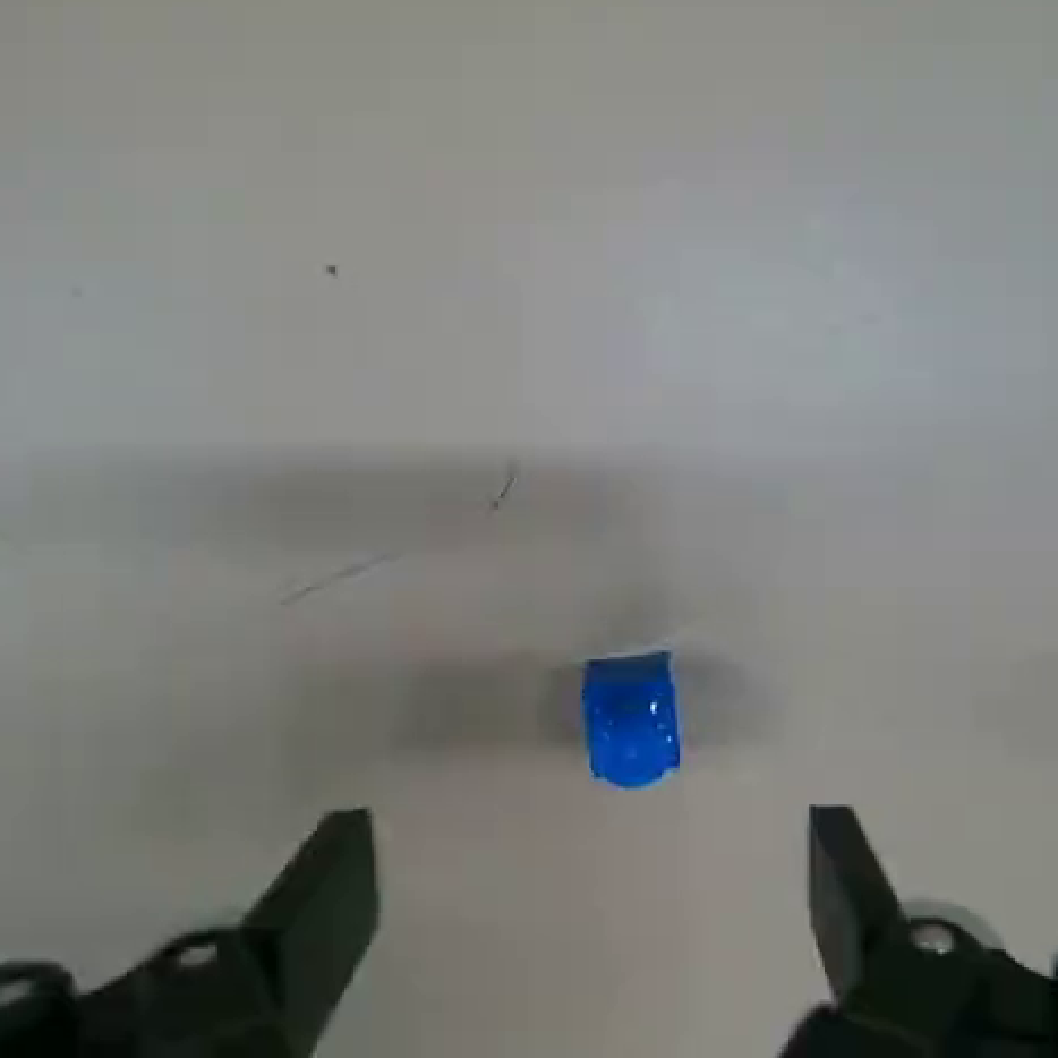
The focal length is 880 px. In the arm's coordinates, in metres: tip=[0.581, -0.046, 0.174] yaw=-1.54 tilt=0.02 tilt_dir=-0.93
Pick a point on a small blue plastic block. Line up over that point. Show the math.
Small blue plastic block: at (630, 717)
Spot straight below the gripper: (617, 619)
Gap right in the picture ≈ 0.004 m
Gap up in the picture ≈ -0.018 m
Picture right, in the arm's axes = (cos(yaw), sin(yaw)) = (cos(-1.54), sin(-1.54)) = (0.031, -1.000)
Picture up, in the arm's axes = (-sin(yaw), cos(yaw)) = (1.000, 0.031)
Move = gap right × picture right + gap up × picture up = 0.004 × (0.031, -1.000) + (-0.018) × (1.000, 0.031) = (-0.018, -0.005) m
Target = tip + move = (0.581, -0.046) + (-0.018, -0.005) = (0.563, -0.051) m
Length of the move = √((-0.018)² + (-0.005)²) = 0.019 m
Lined up before the move (within 0.02 m)? 0.019 < 0.02, so yes
